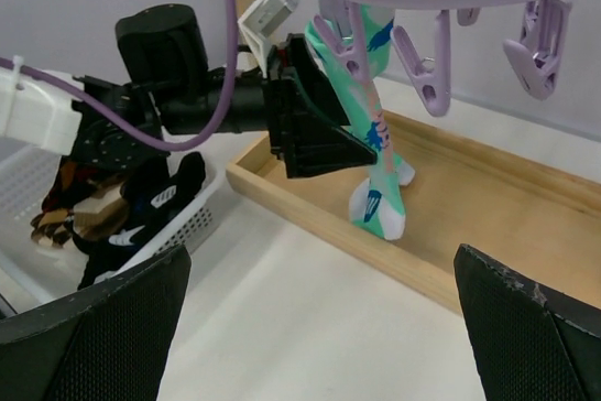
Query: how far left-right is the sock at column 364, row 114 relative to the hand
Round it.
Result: Right 3 centimetres.
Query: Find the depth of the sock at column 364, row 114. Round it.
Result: 38 centimetres.
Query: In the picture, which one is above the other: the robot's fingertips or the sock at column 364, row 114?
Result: The sock at column 364, row 114.
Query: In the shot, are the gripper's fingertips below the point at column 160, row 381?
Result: No.
